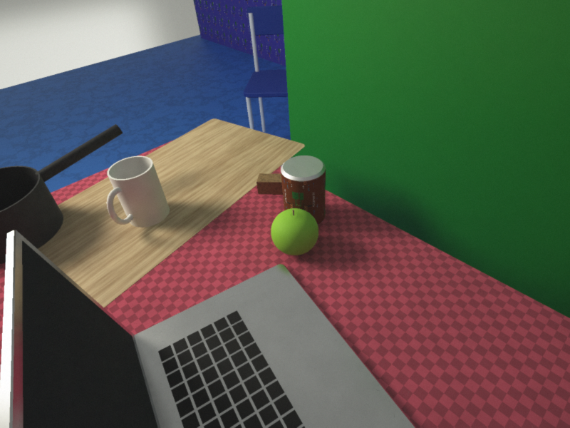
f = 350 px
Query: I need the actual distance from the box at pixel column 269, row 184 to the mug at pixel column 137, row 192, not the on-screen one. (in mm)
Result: Looks like 241 millimetres.
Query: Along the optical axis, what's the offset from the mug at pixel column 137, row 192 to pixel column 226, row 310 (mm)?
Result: -117 millimetres.
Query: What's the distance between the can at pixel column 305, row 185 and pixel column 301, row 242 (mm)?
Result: Roughly 91 millimetres.
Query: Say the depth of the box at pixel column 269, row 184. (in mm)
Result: Approximately 693 millimetres.
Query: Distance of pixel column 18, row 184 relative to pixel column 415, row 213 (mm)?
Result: That's roughly 941 millimetres.
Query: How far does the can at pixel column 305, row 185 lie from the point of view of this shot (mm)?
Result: That's 561 millimetres.
